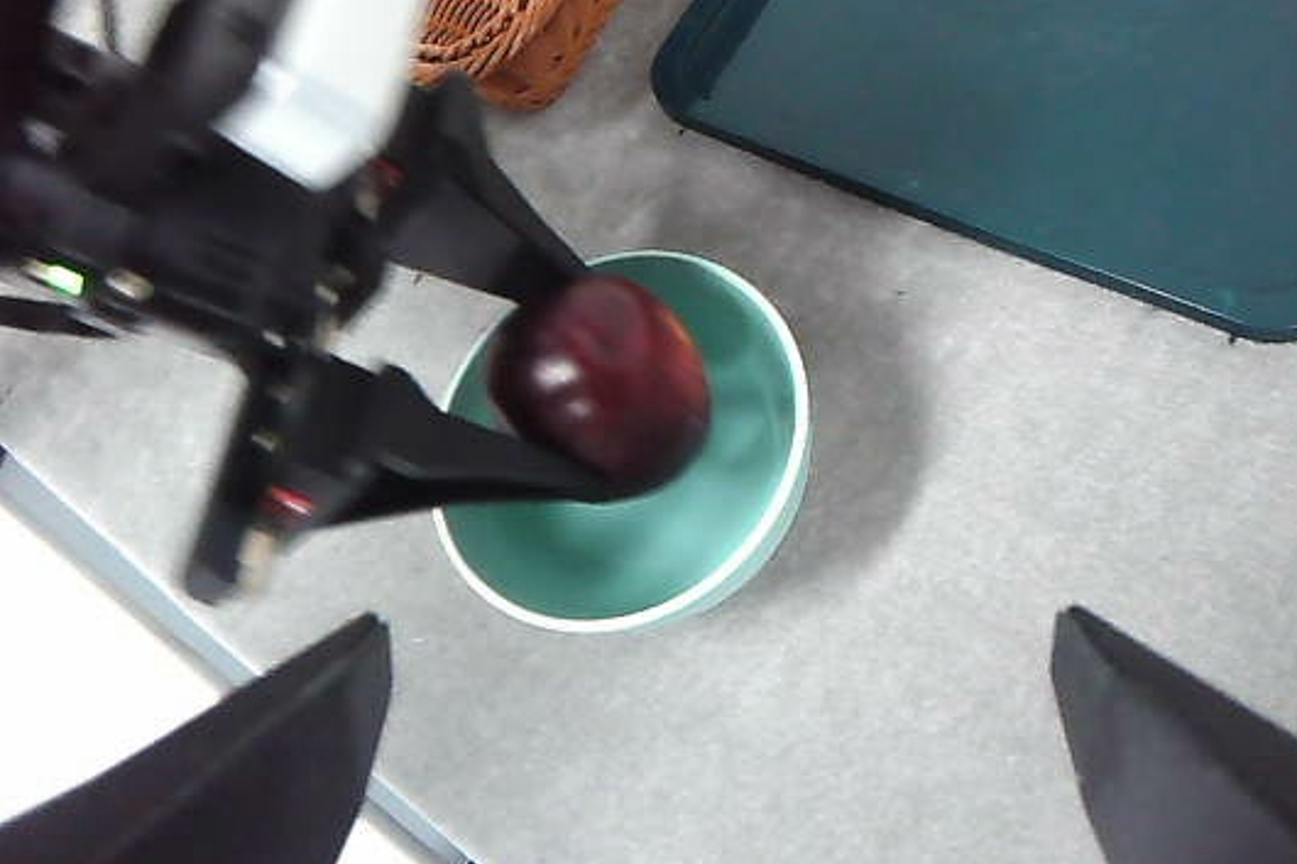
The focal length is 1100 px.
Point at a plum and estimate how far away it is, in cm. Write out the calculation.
Position in the image: (610, 378)
Edges: (531, 309), (687, 464)
Span in the image = sqrt((687 - 531)^2 + (464 - 309)^2) = 220 px
Physical span ≈ 6.2 cm
Distance from the camera = focal length * physical span / span in the image = 1100 * 6.2 / 220 = 31.0 cm
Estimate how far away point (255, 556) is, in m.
0.240
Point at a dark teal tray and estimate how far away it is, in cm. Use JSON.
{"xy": [1095, 42], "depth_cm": 38.6}
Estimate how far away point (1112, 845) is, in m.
0.107
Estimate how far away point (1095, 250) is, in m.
0.353
